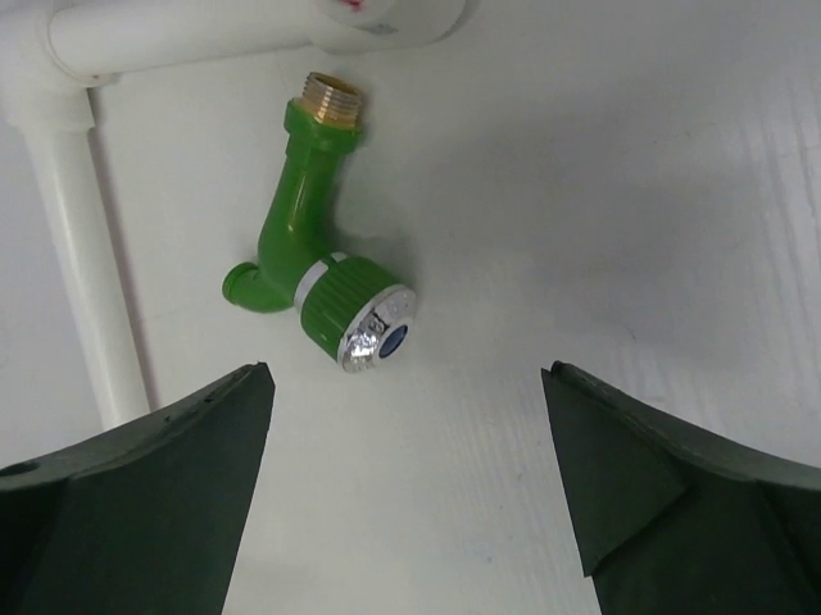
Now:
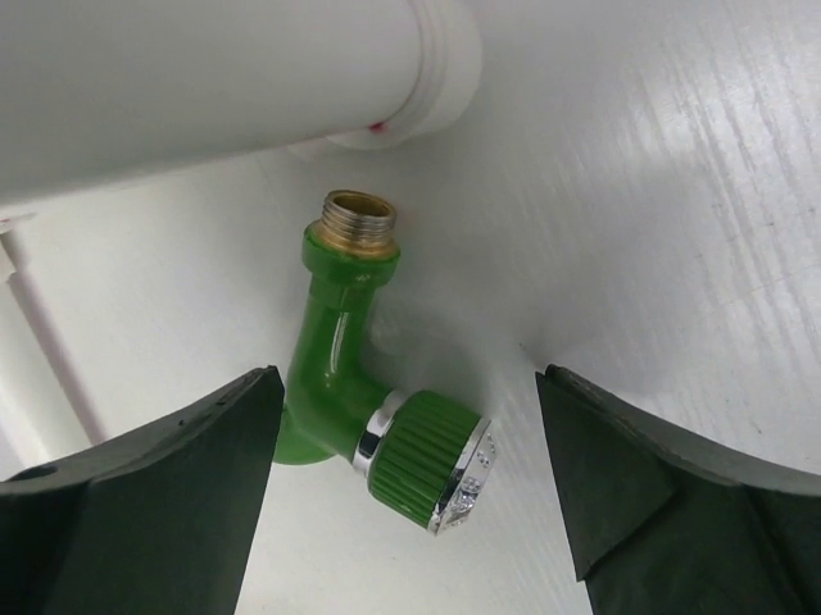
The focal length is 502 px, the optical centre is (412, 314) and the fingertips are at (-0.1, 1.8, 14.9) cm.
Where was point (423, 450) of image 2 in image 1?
[344, 293]
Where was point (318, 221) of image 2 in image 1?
[302, 94]
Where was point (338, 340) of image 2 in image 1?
[301, 194]
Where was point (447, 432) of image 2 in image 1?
[365, 282]
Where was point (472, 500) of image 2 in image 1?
[377, 339]
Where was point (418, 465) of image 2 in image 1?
[337, 303]
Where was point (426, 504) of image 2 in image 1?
[336, 332]
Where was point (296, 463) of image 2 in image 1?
[264, 311]
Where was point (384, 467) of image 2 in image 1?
[312, 300]
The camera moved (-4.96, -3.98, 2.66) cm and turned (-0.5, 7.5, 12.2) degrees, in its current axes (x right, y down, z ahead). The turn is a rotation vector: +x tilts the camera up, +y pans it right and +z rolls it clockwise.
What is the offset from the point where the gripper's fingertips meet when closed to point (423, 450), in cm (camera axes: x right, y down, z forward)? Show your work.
Match in image 1: (344, 293)
Lens distortion: small
With the camera's turn undone = (344, 293) rotated by (0.5, -7.5, -12.2) degrees = (272, 310)
Disparity in x = 272 - 423 = -151 px
Pixels from centre = 272 - 412 = -140 px
Depth = (focal length * move right - pixels from centre * move ahead) / disparity = (502 * (-4.96) - (-140) * 2.66) / (-151) = (-2489.92 - (-372.4)) / (-151) = -2117.52 / (-151) = 14.0 cm
Right of the camera = (x - centre x) * depth / focal length = (423 - 412) * 14.0 / 502 = 0.3 cm
Down from the camera = (y - centre y) * depth / focal length = (450 - 314) * 14.0 / 502 = 3.8 cm
From the fingertips = (right, down, depth) - fingertips = (0.3, 3.8, 14.0) - (-0.1, 1.8, 14.9) = (0.4, 2.0, -0.9) cm
Between the fingers? yes
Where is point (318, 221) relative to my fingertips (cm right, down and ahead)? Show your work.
Match in image 1: (302, 94)
Lens distortion: small
With the camera's turn undone = (302, 94) rotated by (0.5, -7.5, -12.2) degrees = (183, 116)
Disparity in x = 183 - 318 = -135 px
Pixels from centre = 183 - 412 = -229 px
Depth = (focal length * move right - pixels from centre * move ahead) / disparity = (502 * (-4.96) - (-229) * 2.66) / (-135) = (-2489.92 - (-609.14)) / (-135) = -1880.78 / (-135) = 13.9 cm
Right of the camera = (x - centre x) * depth / focal length = (318 - 412) * 13.9 / 502 = -2.6 cm
Down from the camera = (y - centre y) * depth / focal length = (221 - 314) * 13.9 / 502 = -2.6 cm
From the fingertips = (right, down, depth) - fingertips = (-2.6, -2.6, 13.9) - (-0.1, 1.8, 14.9) = (-2.5, -4.4, -1.0) cm
Between the fingers? no
